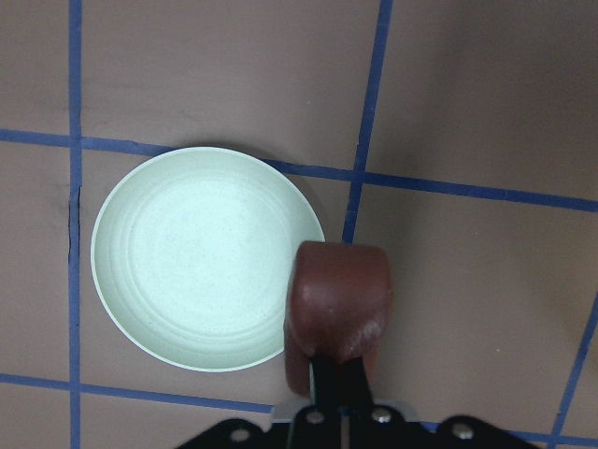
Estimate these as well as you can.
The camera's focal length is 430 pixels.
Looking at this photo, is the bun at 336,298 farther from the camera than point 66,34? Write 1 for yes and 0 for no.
0
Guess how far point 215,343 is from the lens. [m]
0.404 m
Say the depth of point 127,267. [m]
0.388 m
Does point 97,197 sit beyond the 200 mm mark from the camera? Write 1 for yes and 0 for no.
1
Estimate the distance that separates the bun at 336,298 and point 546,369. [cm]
37.7 cm
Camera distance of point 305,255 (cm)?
15.3 cm
